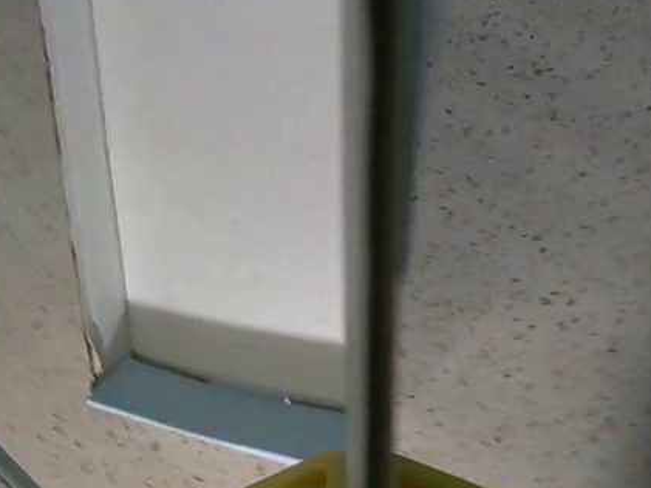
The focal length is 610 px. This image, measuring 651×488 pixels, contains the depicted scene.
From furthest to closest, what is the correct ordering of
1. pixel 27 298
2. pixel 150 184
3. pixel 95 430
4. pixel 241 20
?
pixel 27 298
pixel 95 430
pixel 150 184
pixel 241 20

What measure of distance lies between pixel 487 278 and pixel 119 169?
6.35 inches

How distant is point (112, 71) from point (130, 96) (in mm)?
12

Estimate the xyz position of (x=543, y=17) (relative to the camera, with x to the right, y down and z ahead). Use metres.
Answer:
(0.094, -0.098, 0.258)

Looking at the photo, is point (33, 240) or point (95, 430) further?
point (33, 240)

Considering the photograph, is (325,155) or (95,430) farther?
(95,430)

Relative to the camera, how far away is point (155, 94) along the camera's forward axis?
0.794 feet

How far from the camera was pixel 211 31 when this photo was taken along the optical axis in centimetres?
22.8

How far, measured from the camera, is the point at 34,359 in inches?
13.29

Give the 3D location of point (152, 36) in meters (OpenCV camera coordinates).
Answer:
(-0.066, -0.079, 0.235)

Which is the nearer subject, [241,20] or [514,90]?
[241,20]

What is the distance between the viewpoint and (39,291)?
1.118 ft

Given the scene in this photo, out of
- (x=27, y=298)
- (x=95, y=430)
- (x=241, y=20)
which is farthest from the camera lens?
(x=27, y=298)

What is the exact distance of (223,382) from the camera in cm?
26.6

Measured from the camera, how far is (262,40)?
222 mm

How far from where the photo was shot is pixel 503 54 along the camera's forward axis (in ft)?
0.861

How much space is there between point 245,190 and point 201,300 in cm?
5.3

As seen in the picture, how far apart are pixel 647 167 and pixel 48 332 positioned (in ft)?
1.010

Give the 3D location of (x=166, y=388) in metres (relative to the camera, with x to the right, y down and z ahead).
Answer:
(-0.070, 0.064, 0.269)

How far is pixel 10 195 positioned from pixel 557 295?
30.2 centimetres

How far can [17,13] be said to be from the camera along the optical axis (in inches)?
14.46

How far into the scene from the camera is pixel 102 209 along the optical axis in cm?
25.8

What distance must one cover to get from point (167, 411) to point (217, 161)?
109 millimetres
